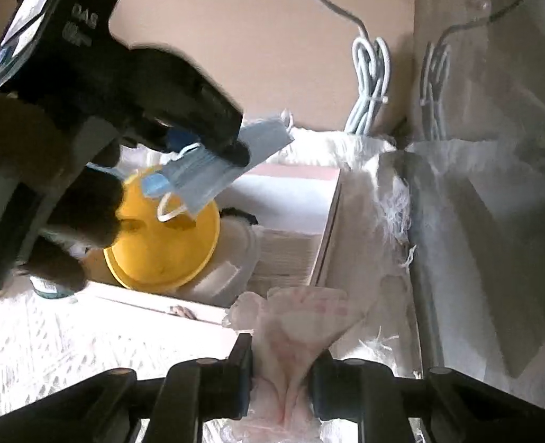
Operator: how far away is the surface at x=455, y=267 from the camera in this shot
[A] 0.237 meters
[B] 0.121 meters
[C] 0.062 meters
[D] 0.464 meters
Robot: A
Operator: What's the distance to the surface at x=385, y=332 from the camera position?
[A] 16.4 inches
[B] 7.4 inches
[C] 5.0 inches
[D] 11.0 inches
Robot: D
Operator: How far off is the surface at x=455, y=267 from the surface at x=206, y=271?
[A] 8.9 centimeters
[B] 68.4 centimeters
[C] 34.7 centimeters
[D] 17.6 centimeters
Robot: D
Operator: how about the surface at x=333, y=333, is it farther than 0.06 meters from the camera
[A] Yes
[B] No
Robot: A
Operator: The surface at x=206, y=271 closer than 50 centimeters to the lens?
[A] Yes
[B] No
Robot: A
